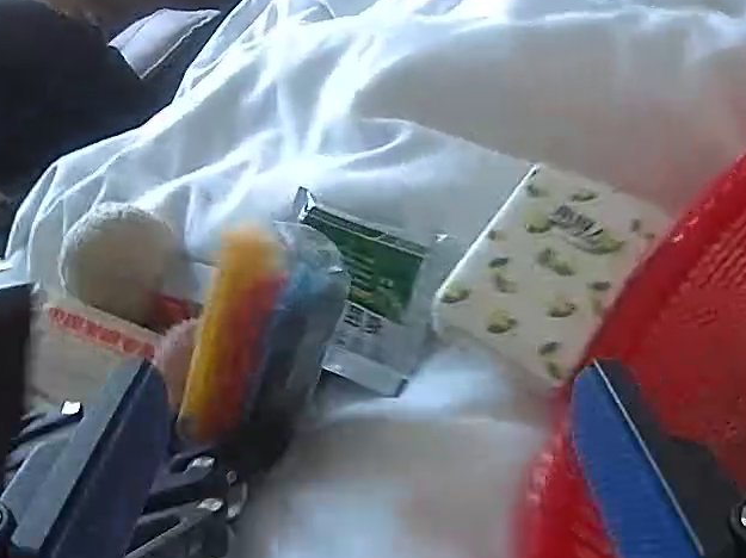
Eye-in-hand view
Turning the camera which way, right or left, would succeed in moving the lemon-print tissue pack at [536, 285] toward the centre of the frame? Right.
For a grab at the centre of this view, which way should the robot correct to get the lemon-print tissue pack at [536, 285], left or right? Right.
